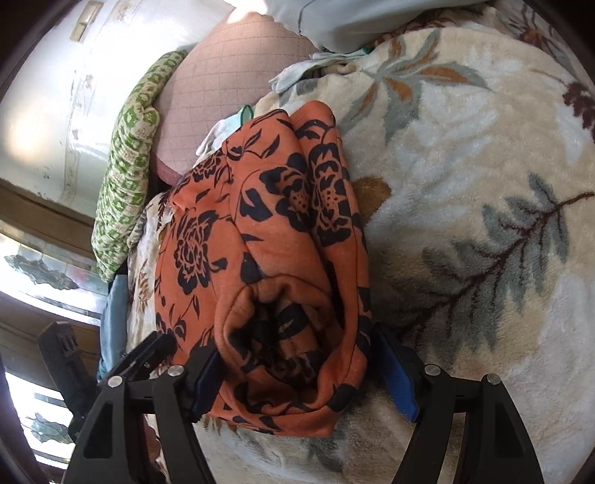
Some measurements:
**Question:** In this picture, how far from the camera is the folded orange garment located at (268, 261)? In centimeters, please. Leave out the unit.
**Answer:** 9.7

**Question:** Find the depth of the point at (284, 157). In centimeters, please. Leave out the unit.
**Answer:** 13.2

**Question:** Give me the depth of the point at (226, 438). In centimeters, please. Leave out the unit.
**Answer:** 15.6

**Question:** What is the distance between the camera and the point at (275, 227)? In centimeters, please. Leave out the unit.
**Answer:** 10.5

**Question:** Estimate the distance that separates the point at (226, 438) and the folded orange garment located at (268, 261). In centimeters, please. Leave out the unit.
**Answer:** 18.2

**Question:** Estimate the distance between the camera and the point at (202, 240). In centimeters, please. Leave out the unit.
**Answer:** 15.2

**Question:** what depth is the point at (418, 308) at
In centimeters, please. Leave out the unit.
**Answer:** 10.7

